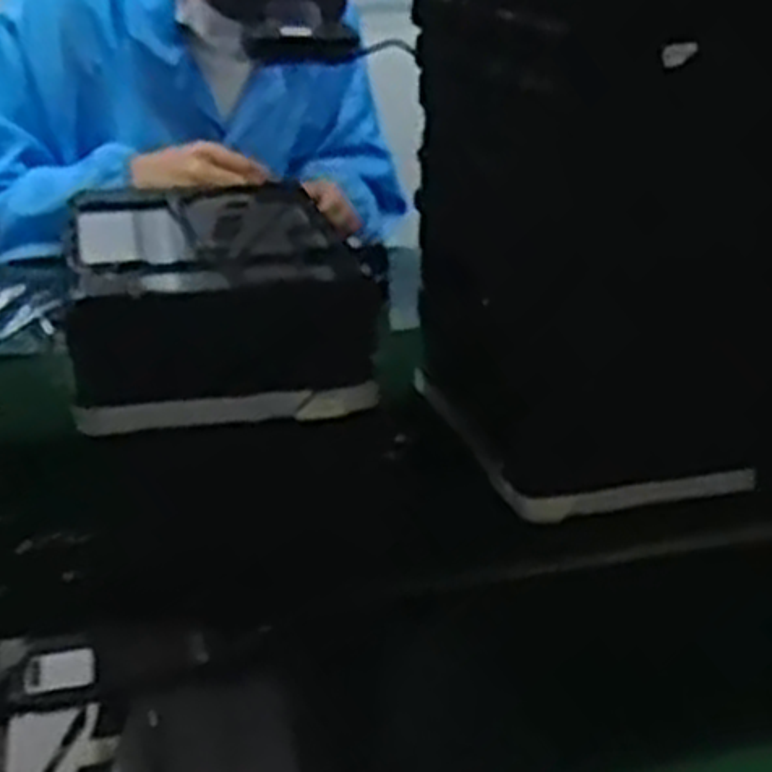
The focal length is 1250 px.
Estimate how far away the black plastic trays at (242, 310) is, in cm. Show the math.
Endpoints: (66, 310), (381, 308)
Actual span ≈ 18.7 cm
Apparent span = √((381 - 66)² + (310 - 308)²) = 315 px
Distance = focal length × actual span / apparent span = 1250 × 18.7 / 315 = 74.2 cm
